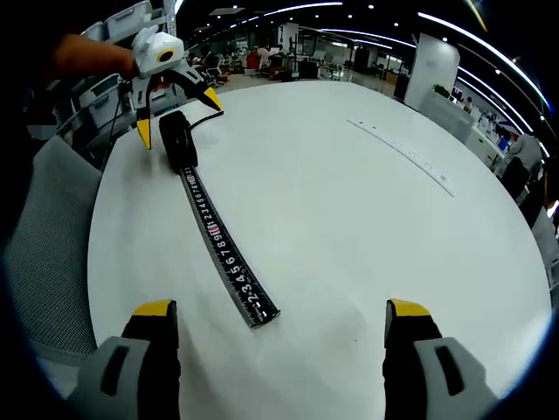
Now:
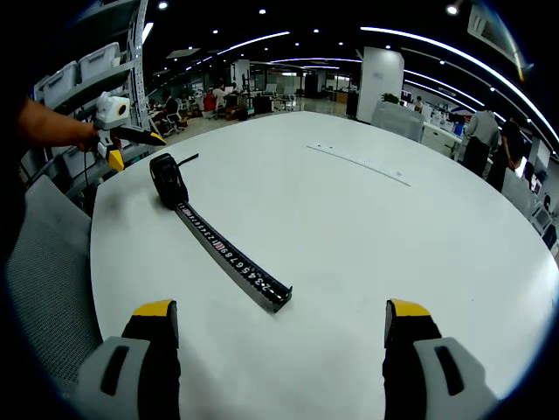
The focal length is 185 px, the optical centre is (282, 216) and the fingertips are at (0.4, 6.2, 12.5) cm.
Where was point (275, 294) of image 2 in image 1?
[261, 309]
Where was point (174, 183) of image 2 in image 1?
[182, 145]
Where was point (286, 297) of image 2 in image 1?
[273, 316]
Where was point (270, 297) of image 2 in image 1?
[252, 314]
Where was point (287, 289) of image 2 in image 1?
[275, 309]
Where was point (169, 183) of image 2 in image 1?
[177, 144]
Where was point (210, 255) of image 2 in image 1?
[203, 239]
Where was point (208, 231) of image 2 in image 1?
[207, 208]
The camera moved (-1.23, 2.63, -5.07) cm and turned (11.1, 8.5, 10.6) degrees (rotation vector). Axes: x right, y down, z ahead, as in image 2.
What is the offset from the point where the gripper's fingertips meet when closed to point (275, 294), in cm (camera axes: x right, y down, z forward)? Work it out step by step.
Same point in image 1: (261, 309)
Lens distortion: small
With the camera's turn undone = (261, 309) rotated by (-11.1, -8.5, -10.6) degrees = (252, 368)
Disparity in y = 368 - 294 = 74 px
Pixels from centre = 368 - 216 = 152 px
Depth = (focal length × move down - pixels from centre × move ahead) / disparity = (185 × 2.63 - 152 × (-5.07)) / 74 = (486.55 - (-770.64)) / 74 = 1257.19 / 74 = 17.0 cm
Right of the camera ≈ -0.7 cm
Down from the camera ≈ 7.6 cm
Offset = (right, down, depth) - fingertips = (-0.7, 7.6, 17.0) - (0.4, 6.2, 12.5) = (-1.1, 1.4, 4.5) cm
Between the fingers? no
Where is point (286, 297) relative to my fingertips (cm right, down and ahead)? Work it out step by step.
Same point in image 1: (273, 316)
Lens distortion: small
With the camera's turn undone = (273, 316) rotated by (-11.1, -8.5, -10.6) degrees = (267, 373)
Disparity in y = 373 - 297 = 76 px
Pixels from centre = 373 - 216 = 157 px
Depth = (focal length × move down - pixels from centre × move ahead) / disparity = (185 × 2.63 - 157 × (-5.07)) / 76 = (486.55 - (-795.99)) / 76 = 1282.54 / 76 = 16.9 cm
Right of the camera ≈ 0.4 cm
Down from the camera ≈ 7.8 cm
Offset = (right, down, depth) - fingertips = (0.4, 7.8, 16.9) - (0.4, 6.2, 12.5) = (0.0, 1.6, 4.4) cm
Between the fingers? no
